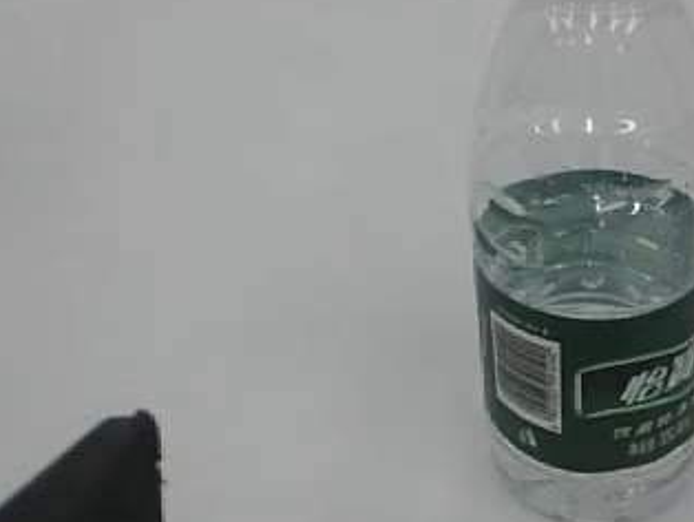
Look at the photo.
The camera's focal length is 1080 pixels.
Prompt: Judge whether the spot at (608, 273) lies more than 0.1m away from the camera.
Response: yes

Prompt: Kindly provide the distance between the spot at (553, 96) and the spot at (608, 273). Give it in m. Tell me briefly.
Response: Around 0.042m.

Prompt: Guess how far the spot at (186, 184) is from the lens. Give it in m. Tell me briefly.
Response: 0.443m or so.

Prompt: Tell me how far it is between the spot at (332, 262) and the spot at (425, 494). Give it in m. Tell me briefly.
Response: Roughly 0.112m.

Prompt: Work out how far the spot at (553, 96) is from the camera's viewpoint. Give it in m. Tell me briefly.
Response: Approximately 0.226m.

Prompt: How far is the spot at (425, 494) from me, looking through this camera (m)? Tell me briefly.
Response: 0.307m or so.

Prompt: Quick one: depth of the spot at (332, 262) (m)? Tell me briefly.
Response: It's about 0.394m away.

Prompt: From where the camera sits, does the spot at (98, 341) lie nearer than the spot at (434, 78)?
Response: yes

